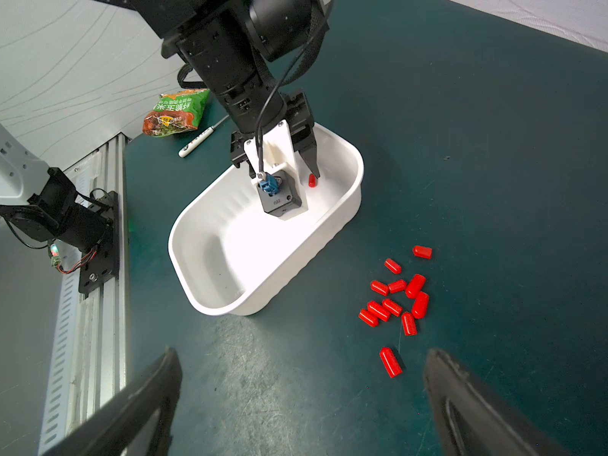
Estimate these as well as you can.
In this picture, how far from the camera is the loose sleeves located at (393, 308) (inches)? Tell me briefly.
Estimated at 10.9 in.
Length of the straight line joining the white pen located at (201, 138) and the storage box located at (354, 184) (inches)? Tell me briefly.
roughly 15.3 in
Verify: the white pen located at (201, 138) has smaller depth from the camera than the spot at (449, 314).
no
